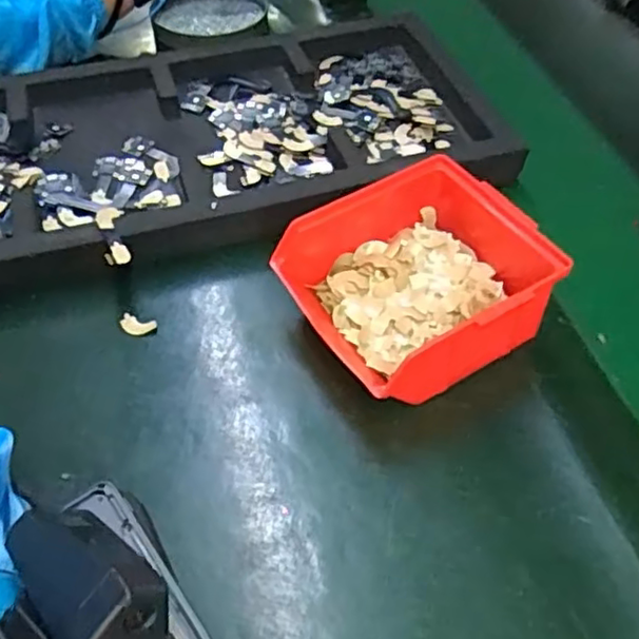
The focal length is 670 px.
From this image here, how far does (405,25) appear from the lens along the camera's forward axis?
60.2cm

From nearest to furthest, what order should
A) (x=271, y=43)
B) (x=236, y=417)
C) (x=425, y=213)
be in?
1. (x=236, y=417)
2. (x=425, y=213)
3. (x=271, y=43)

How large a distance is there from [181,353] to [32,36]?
347 mm

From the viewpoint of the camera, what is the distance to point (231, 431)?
379 mm

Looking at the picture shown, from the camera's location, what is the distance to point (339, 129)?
53.4 cm

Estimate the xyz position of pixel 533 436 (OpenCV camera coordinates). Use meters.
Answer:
(0.120, 0.066, 0.378)

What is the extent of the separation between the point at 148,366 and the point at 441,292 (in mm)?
186

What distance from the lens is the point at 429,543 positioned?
342 mm

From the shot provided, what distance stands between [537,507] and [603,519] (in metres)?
0.03

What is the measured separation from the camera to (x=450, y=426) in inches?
15.17

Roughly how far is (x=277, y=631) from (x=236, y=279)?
0.22m

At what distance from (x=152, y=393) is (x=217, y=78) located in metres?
0.33

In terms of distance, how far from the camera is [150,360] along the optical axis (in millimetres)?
413

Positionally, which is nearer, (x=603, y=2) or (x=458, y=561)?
(x=458, y=561)

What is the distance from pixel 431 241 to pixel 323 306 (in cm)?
8.5

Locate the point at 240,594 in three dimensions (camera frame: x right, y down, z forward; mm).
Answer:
(-38, 132, 321)

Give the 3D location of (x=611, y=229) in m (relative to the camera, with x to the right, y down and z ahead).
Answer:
(0.212, -0.065, 0.487)

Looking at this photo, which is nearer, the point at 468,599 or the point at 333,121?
the point at 468,599

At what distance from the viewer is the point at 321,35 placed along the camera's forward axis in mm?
618

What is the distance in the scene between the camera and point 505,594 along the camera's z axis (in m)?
0.33

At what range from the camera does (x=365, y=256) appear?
0.44 meters

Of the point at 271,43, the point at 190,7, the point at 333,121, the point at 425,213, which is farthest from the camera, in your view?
the point at 190,7

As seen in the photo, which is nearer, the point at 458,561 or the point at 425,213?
the point at 458,561
